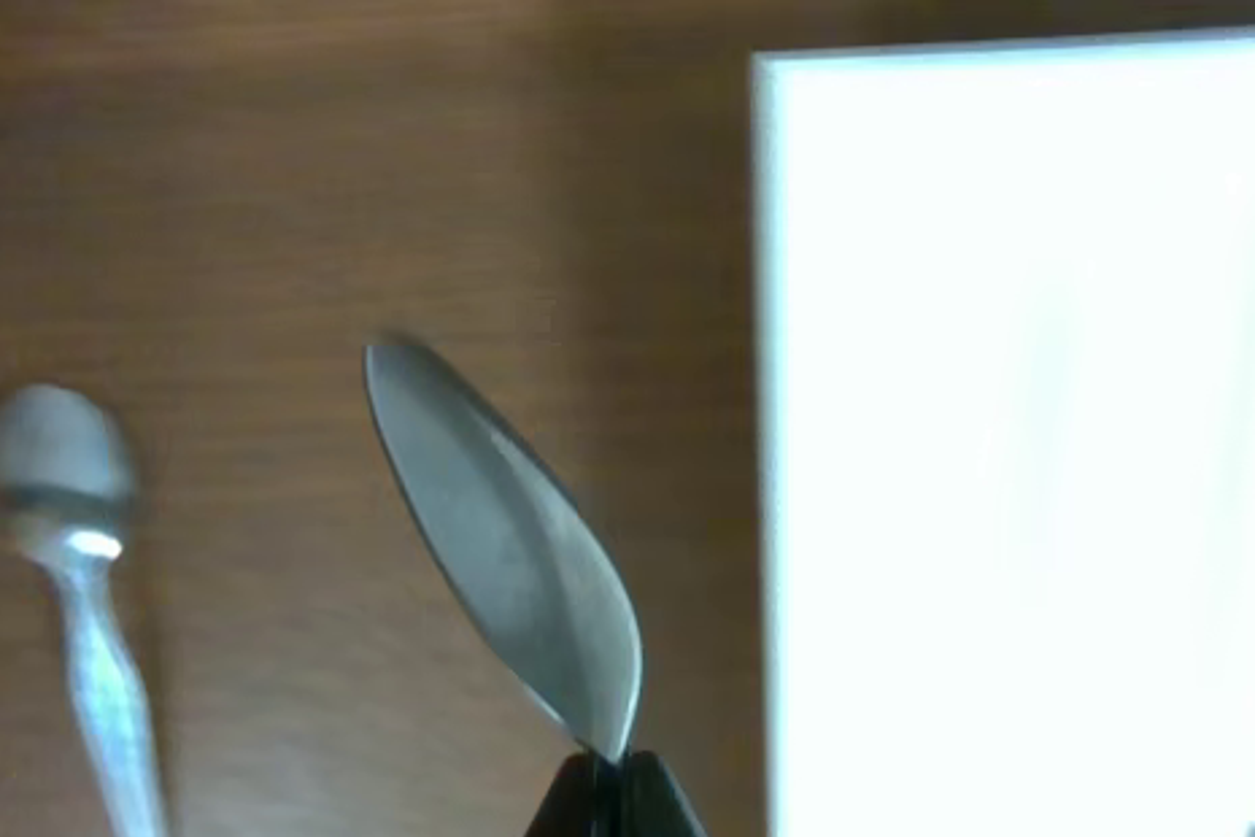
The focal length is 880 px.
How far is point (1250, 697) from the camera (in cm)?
22.4
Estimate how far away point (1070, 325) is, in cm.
19.9
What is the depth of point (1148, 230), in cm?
19.5
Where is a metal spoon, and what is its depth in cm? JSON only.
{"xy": [60, 473], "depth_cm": 20.1}
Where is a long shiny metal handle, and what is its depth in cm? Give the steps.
Pixel: (109, 692)
Endpoints: (84, 742), (149, 721)
Size in the image = √((149 − 84)² + (742 − 721)²) = 68 px
Real size ≈ 1.8 cm
Depth = focal length × real size ÷ size in the image = 880 × 1.8 ÷ 68 = 23.3 cm
